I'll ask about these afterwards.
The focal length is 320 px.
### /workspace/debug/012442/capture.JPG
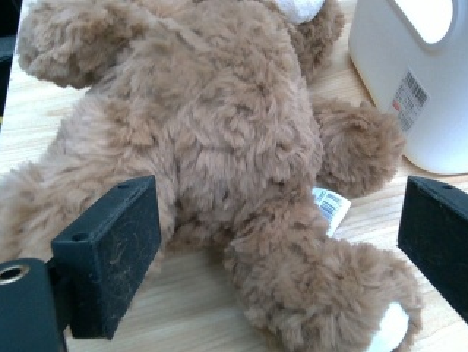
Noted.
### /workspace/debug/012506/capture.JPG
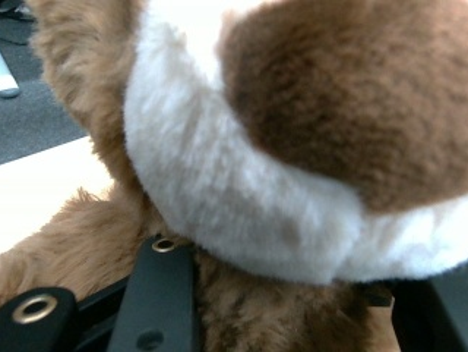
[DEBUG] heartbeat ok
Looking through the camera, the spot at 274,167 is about 5.5 centimeters away.
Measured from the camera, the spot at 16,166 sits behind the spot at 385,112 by 28.5 centimeters.
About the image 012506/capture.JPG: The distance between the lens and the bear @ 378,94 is 4.6 centimeters.
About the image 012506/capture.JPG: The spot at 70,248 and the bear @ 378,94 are 8.5 centimeters apart.
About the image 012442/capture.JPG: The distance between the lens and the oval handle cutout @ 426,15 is 17.7 centimeters.
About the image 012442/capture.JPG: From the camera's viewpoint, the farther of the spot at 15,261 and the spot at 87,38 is the spot at 87,38.
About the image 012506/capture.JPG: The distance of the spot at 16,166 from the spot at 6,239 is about 8.4 centimeters.
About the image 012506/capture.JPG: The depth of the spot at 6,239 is 28.2 centimeters.
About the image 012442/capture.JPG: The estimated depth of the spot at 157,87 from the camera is 13.4 centimeters.
